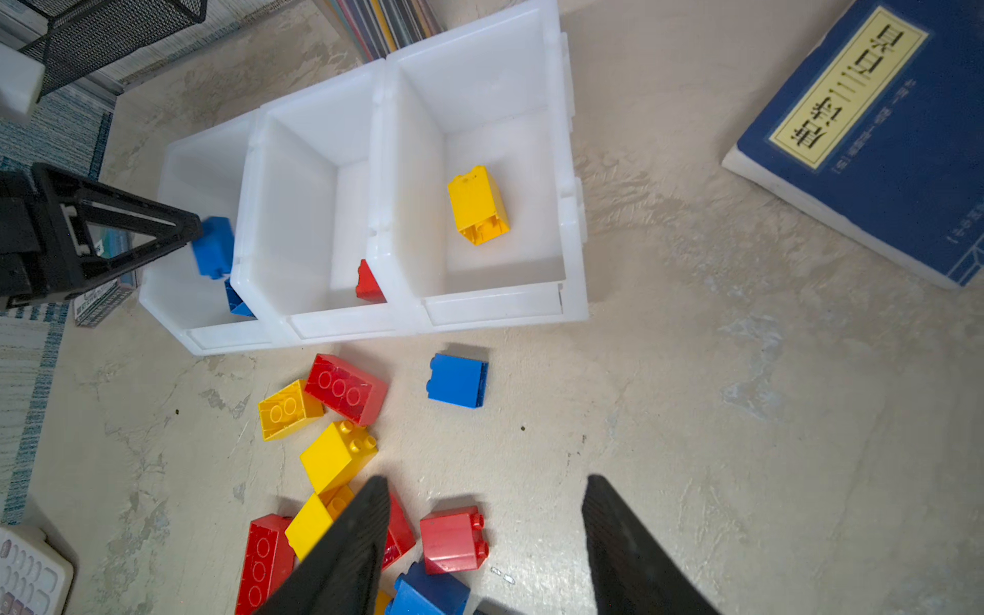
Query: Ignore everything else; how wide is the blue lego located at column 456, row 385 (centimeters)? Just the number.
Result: 4.2
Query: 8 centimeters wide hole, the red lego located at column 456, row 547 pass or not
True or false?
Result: True
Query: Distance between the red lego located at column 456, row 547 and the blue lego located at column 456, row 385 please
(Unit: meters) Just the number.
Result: 0.099
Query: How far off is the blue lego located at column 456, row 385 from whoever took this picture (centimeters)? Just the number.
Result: 25.2
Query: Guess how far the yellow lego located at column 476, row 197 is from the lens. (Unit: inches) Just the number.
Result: 9.8
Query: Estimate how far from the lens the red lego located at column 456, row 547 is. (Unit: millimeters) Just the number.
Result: 231
